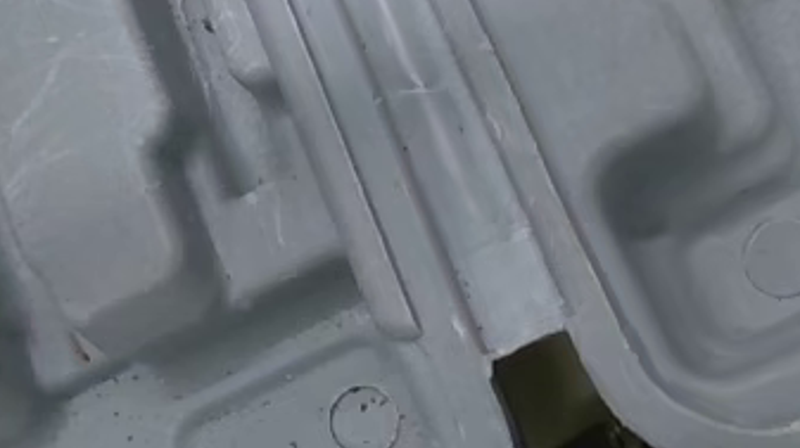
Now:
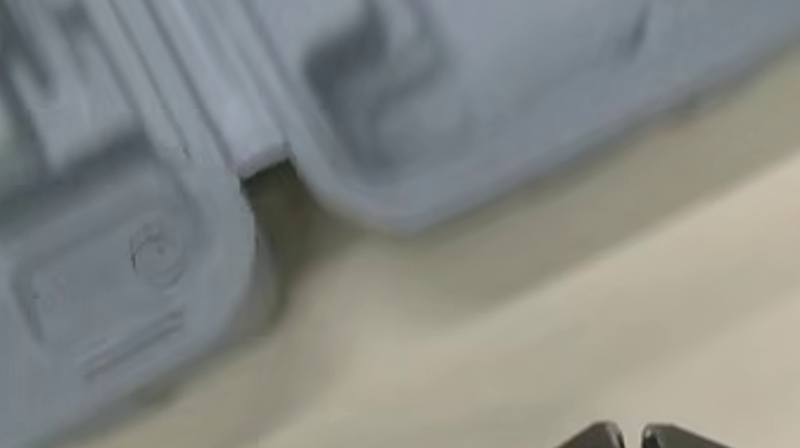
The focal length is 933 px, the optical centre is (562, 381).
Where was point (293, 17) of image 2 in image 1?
[583, 112]
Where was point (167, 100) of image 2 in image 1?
[390, 231]
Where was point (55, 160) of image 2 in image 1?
[236, 288]
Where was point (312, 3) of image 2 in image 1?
[617, 82]
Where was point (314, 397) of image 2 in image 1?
out of view
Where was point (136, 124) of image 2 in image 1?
[340, 244]
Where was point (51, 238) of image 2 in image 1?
[227, 383]
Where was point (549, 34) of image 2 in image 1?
out of view
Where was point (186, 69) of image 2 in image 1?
[421, 182]
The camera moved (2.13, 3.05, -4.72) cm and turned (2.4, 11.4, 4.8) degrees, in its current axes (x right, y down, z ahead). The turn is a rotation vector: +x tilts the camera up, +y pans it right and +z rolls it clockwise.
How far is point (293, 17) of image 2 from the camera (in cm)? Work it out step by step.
In image 1: (583, 112)
Lens distortion: small
Without the rotation = (583, 112) rotated by (-2.4, -11.4, -4.8) degrees = (375, 157)
Shift in y = 157 - 17 = 140 px
Pixels from centre = 157 - 381 = -224 px
Depth = (focal length * move down - pixels from centre * move ahead) / shift = (933 * 3.05 - (-224) * (-4.72)) / 140 = (2845.65 - 1057.28) / 140 = 1788.37 / 140 = 12.8 cm
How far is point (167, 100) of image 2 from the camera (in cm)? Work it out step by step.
In image 1: (390, 231)
Lens distortion: small
Without the rotation = (390, 231) rotated by (-2.4, -11.4, -4.8) degrees = (178, 287)
Shift in y = 287 - 100 = 187 px
Pixels from centre = 287 - 381 = -94 px
Depth = (focal length * move down - pixels from centre * move ahead) / shift = (933 * 3.05 - (-94) * (-4.72)) / 187 = (2845.65 - 443.68) / 187 = 2401.97 / 187 = 12.8 cm
